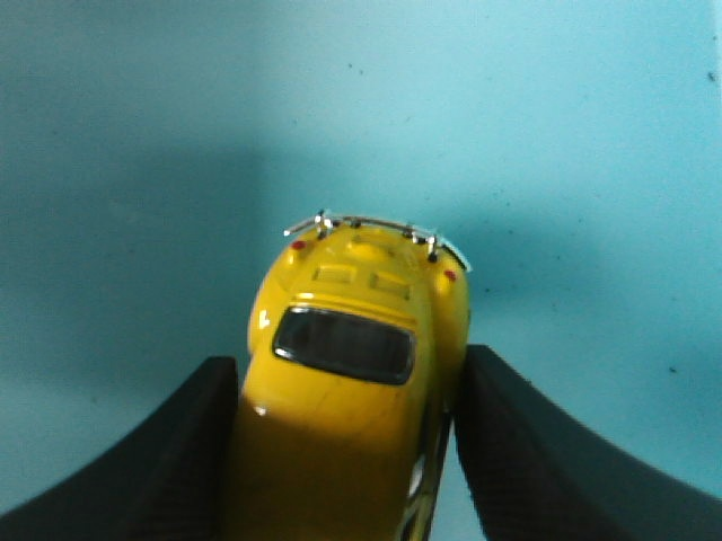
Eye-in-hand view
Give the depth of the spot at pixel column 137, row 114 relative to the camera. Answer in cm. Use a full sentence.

In this image, the depth of the spot at pixel column 137, row 114 is roughly 16.7 cm.

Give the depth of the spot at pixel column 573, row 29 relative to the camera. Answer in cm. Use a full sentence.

In this image, the depth of the spot at pixel column 573, row 29 is roughly 16.0 cm.

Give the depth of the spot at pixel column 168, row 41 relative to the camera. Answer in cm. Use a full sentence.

In this image, the depth of the spot at pixel column 168, row 41 is roughly 16.7 cm.

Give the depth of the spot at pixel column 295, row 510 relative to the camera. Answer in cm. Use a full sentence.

In this image, the depth of the spot at pixel column 295, row 510 is roughly 8.9 cm.

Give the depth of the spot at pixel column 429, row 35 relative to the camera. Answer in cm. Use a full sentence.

In this image, the depth of the spot at pixel column 429, row 35 is roughly 16.2 cm.

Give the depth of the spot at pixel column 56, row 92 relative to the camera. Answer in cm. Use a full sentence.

In this image, the depth of the spot at pixel column 56, row 92 is roughly 16.9 cm.

